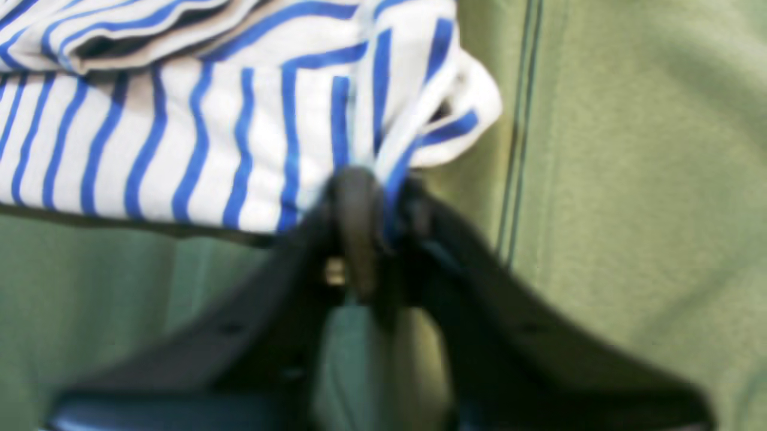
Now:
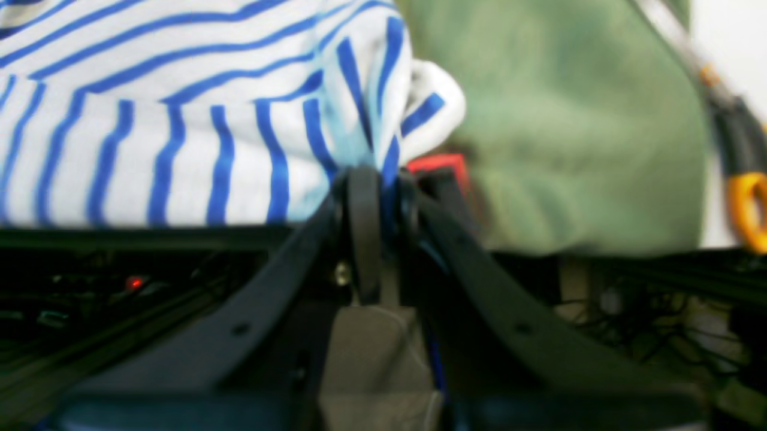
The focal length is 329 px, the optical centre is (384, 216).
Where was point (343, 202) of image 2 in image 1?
on the gripper
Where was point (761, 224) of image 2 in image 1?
out of view
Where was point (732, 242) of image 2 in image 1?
out of view
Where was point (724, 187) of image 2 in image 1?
out of view
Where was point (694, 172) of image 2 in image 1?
out of view
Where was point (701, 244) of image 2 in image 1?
out of view
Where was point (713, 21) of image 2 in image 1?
out of view
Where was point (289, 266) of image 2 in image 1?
on the gripper
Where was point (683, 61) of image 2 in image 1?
out of view
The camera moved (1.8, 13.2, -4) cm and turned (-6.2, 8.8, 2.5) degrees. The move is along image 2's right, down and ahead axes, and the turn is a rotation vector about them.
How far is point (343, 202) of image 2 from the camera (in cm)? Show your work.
In image 1: it moves with the camera, so can't triangulate
Estimated depth ~ 10.1 cm
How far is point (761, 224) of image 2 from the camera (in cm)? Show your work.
In image 1: out of view, so can't triangulate
Estimated depth ~ 17.9 cm
